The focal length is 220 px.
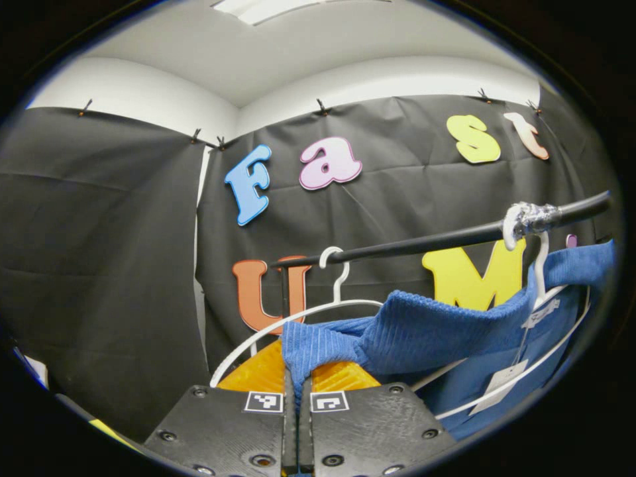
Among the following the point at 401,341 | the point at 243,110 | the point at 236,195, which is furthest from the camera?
the point at 243,110

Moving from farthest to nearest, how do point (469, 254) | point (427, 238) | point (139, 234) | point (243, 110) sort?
point (243, 110), point (139, 234), point (469, 254), point (427, 238)

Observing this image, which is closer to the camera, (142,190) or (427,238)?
(427,238)

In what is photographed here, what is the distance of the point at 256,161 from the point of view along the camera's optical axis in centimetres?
75.2

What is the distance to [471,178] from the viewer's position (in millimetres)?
477

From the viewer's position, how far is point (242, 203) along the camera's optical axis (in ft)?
2.41

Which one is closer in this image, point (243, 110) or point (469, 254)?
point (469, 254)

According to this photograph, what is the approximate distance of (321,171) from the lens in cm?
66.1

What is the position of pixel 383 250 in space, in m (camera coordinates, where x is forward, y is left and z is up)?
(0.214, -0.069, -0.014)

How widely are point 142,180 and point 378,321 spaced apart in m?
0.89

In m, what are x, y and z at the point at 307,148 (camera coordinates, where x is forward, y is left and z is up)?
(0.710, 0.031, 0.375)

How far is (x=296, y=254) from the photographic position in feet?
2.09

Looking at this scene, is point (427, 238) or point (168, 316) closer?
point (427, 238)

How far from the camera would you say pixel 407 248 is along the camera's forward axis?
19.2 centimetres

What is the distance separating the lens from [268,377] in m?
0.08

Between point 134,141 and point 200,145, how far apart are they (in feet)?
1.15

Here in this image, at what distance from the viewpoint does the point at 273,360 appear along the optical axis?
0.324 ft

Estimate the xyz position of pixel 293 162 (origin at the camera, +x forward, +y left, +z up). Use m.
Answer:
(0.710, 0.082, 0.308)

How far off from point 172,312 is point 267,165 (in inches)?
27.84

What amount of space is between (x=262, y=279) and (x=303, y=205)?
0.30 metres

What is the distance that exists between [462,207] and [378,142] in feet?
1.15

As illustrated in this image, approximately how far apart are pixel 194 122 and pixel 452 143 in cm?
159.2

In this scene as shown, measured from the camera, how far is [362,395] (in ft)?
0.20
